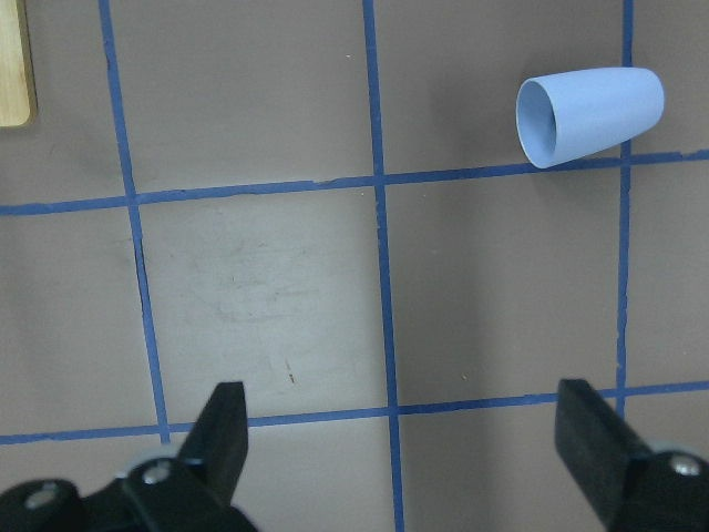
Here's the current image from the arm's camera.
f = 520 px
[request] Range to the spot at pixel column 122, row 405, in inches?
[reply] It's about 21.2 inches away.
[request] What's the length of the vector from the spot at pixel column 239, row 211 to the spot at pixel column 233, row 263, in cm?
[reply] It comes to 5.2 centimetres.
